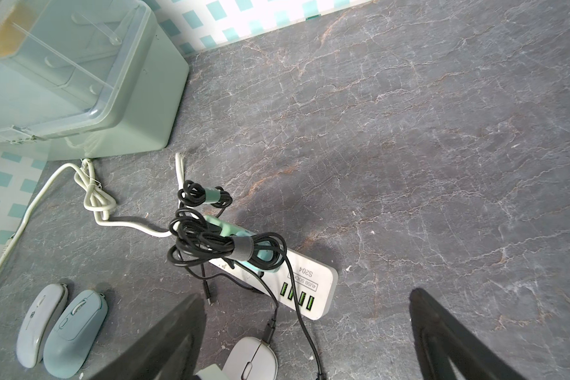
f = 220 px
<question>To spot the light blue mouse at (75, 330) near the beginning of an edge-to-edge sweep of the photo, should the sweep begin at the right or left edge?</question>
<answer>Left</answer>
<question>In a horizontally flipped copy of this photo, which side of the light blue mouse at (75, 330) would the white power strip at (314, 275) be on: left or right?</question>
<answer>Left</answer>
